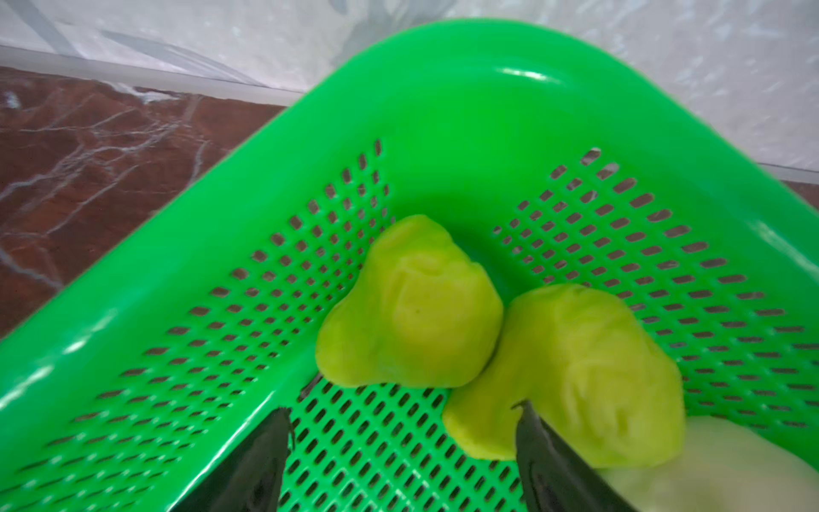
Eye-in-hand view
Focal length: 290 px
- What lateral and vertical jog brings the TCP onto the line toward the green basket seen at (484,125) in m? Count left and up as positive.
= [-0.029, 0.081]
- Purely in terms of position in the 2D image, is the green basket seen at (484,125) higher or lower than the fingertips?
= higher
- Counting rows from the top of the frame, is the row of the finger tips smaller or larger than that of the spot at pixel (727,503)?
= smaller
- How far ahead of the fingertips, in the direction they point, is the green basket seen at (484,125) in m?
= 0.049
